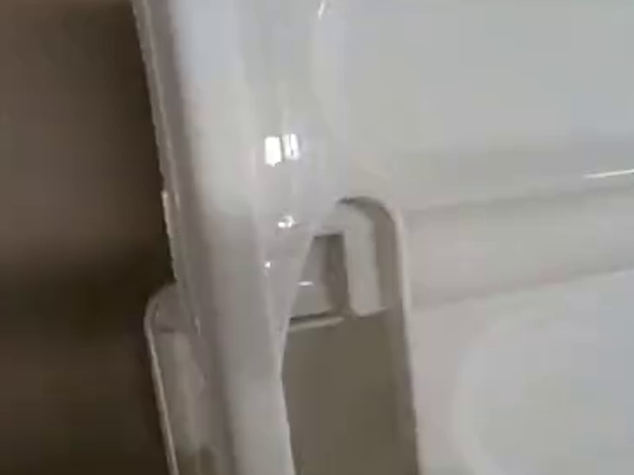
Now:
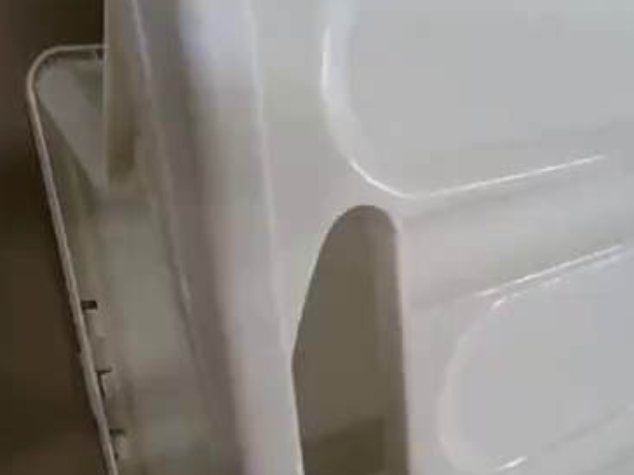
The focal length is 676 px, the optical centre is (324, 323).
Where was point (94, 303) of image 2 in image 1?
out of view
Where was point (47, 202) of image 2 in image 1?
[160, 434]
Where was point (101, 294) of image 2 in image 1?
out of view
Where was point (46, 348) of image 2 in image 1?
out of view
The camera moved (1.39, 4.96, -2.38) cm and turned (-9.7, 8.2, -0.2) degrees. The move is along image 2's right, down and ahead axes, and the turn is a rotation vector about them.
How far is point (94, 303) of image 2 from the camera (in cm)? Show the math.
In image 1: out of view, so can't triangulate
Estimated depth ≈ 30.1 cm
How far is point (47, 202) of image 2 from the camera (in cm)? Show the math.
In image 1: (160, 434)
Lens distortion: small
Without the rotation = (160, 434) rotated by (9.7, -8.2, 0.2) degrees = (56, 320)
Parallax in y = 320 − 202 = 118 px
Pixels from centre = 320 − 323 = -3 px
Depth = (focal length × move down − pixels from centre × move ahead) / parallax = (676 × 4.96 − (-3) × (-2.38)) / 118 = (3352.96 − 7.14) / 118 = 3345.82 / 118 = 28.4 cm
